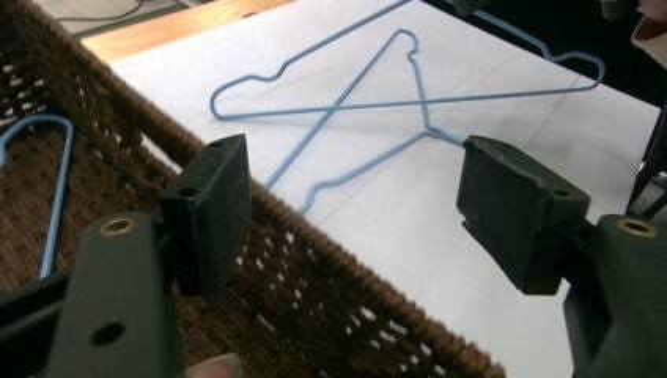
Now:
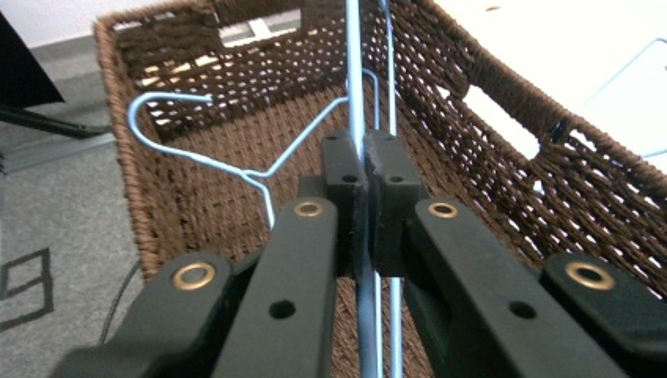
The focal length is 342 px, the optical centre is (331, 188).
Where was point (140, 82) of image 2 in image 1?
out of view
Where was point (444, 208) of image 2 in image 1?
on the gripper
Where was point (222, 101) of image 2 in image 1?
out of view
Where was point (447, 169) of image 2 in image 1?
hidden
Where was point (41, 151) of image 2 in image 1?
out of view
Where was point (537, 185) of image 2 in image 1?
hidden
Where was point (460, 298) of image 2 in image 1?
on the gripper
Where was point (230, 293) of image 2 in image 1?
on the gripper
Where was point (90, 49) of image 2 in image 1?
out of view
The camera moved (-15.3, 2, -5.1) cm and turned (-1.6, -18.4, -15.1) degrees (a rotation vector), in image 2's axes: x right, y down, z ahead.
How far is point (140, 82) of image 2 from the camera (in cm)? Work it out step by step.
In image 1: out of view, so can't triangulate
Depth by eye ~ 28.9 cm
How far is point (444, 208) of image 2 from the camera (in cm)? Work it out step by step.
In image 1: it moves with the camera, so can't triangulate
Depth by eye ~ 8.1 cm
